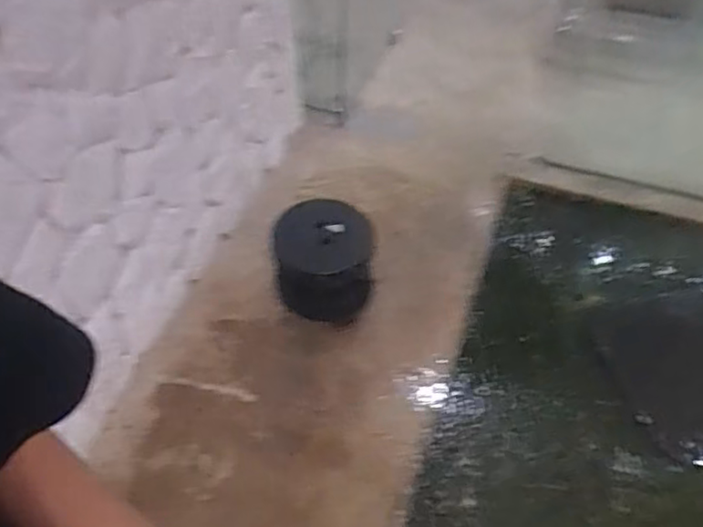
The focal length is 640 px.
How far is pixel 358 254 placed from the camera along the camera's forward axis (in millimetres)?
1400

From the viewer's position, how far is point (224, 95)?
1.421 m

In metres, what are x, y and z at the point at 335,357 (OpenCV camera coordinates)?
(-0.035, 0.208, 1.412)

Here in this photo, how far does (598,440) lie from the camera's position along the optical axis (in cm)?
132.4

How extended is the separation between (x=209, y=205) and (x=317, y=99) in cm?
66.6

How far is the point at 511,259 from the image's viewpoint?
162.1cm

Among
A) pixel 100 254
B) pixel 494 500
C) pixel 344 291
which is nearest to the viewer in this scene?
pixel 100 254

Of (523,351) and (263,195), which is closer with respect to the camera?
(523,351)

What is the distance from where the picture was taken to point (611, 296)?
156.4 cm

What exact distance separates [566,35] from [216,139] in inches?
47.99

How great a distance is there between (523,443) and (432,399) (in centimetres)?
20.3

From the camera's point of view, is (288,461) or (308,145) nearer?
(288,461)

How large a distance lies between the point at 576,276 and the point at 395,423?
2.017 feet

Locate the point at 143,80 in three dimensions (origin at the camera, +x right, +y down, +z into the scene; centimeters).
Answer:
(-36.8, -32.4, 111.9)

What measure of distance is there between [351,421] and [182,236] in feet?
1.789

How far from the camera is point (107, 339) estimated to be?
121.0cm

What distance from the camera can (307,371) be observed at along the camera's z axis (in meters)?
1.395

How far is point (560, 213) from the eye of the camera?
1716 mm

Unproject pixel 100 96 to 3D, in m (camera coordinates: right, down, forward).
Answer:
(-0.413, -0.276, 1.037)

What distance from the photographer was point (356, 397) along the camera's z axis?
136.5cm

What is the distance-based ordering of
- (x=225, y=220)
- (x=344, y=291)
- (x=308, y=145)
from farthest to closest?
(x=308, y=145), (x=225, y=220), (x=344, y=291)

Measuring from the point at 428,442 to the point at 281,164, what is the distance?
32.61 inches
